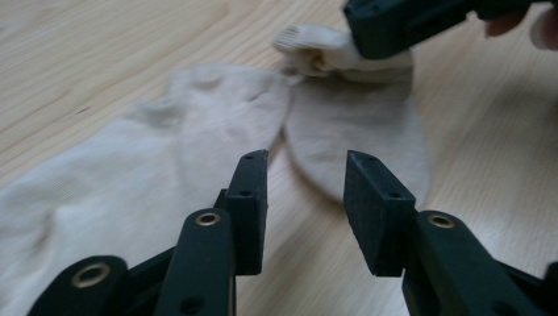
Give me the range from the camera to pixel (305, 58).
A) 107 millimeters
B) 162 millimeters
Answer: B
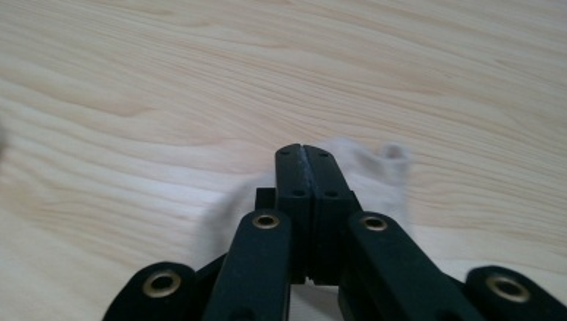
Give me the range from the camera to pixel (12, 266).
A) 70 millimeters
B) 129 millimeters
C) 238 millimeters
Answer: B
